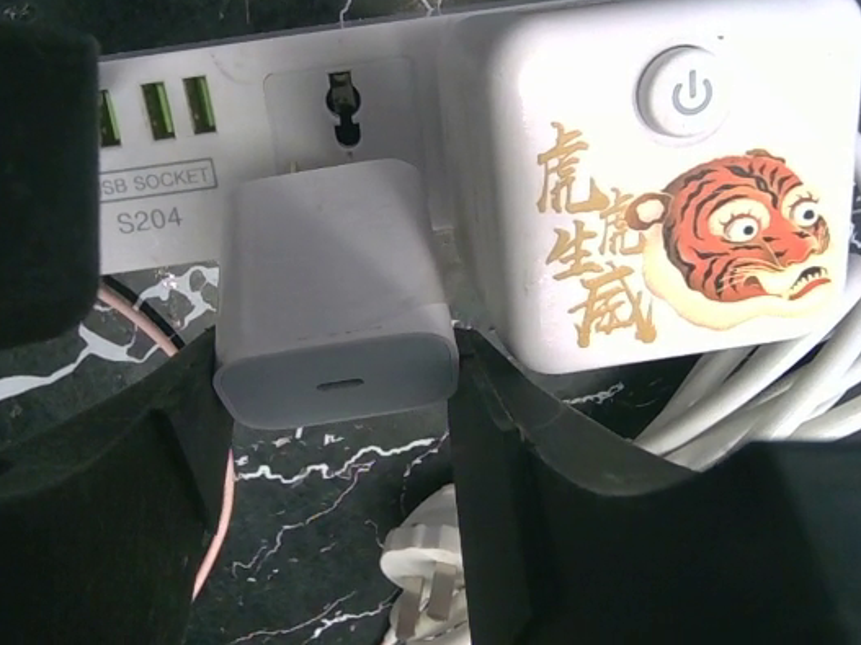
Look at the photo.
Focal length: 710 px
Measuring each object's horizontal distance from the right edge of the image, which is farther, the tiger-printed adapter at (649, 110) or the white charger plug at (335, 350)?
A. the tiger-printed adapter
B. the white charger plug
B
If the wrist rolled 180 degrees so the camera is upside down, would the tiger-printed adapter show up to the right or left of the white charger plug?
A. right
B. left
B
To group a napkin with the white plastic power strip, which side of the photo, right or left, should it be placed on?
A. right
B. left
B
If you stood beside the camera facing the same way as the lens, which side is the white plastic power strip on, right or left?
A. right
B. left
B
